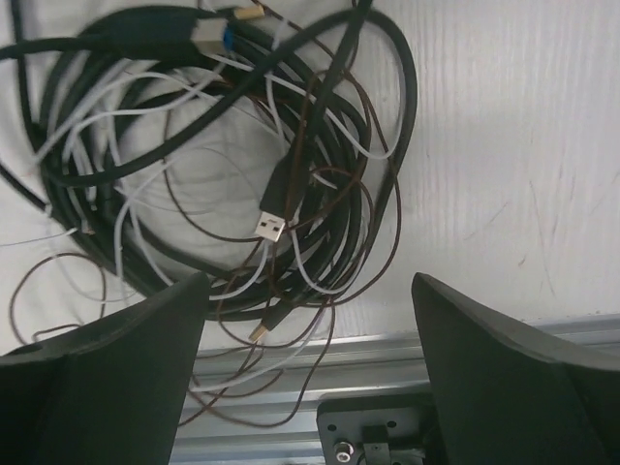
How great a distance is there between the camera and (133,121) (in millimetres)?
192

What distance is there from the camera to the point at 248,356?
25.8 cm

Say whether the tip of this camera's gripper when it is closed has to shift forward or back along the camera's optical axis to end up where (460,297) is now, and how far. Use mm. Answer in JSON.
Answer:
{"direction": "back", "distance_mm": 39}

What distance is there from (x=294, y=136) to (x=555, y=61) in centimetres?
12.2

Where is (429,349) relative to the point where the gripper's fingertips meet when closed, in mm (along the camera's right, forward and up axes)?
(40, -26, -19)

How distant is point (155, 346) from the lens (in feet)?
0.321

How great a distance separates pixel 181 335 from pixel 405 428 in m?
0.205

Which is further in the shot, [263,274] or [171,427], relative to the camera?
[263,274]

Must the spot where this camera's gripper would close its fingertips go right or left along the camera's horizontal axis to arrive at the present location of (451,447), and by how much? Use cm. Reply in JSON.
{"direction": "right", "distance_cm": 4.1}

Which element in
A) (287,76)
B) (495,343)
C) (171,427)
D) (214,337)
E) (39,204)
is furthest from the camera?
(214,337)

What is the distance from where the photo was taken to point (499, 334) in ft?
0.273

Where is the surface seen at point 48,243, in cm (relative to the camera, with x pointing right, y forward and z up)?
(-16.0, 22.9, -0.4)

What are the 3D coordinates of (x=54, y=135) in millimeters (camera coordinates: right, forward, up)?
(-125, 183, 50)

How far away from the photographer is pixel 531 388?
0.067m

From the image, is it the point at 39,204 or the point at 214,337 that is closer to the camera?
the point at 39,204

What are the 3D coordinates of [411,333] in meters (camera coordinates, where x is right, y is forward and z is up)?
(0.063, 0.238, -0.061)

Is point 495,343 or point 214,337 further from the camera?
point 214,337

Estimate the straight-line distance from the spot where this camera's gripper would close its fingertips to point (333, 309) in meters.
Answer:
0.089

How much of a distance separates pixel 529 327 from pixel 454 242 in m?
0.124

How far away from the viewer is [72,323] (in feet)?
0.827

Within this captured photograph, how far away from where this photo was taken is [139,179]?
0.677 ft

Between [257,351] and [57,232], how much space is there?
0.472 feet

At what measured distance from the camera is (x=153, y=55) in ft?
0.505

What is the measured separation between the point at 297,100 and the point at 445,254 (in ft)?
0.385

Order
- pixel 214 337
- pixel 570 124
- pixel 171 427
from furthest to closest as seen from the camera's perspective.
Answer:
pixel 214 337
pixel 570 124
pixel 171 427

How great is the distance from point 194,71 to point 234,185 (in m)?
0.059

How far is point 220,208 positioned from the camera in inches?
8.28
